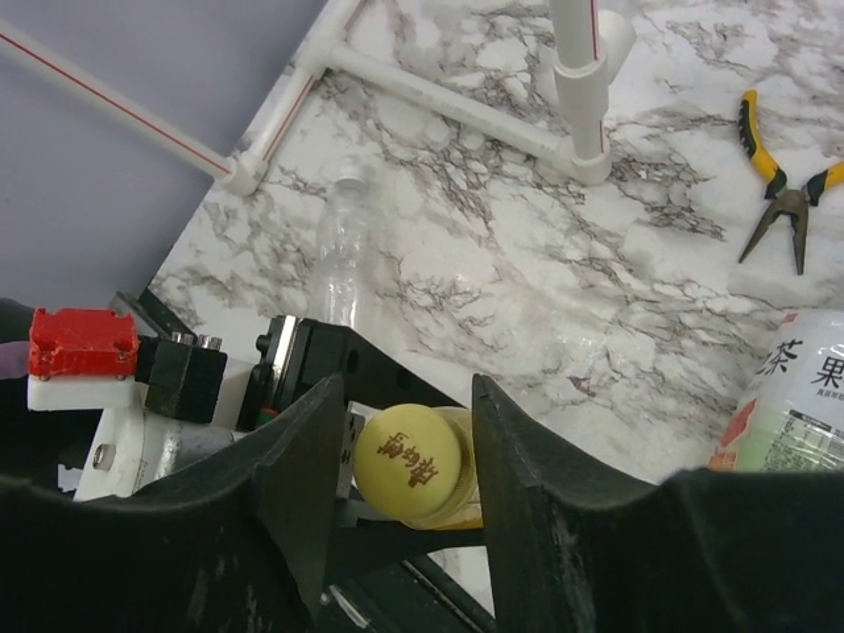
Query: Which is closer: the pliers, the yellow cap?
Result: The yellow cap.
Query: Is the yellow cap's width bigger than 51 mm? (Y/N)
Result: N.
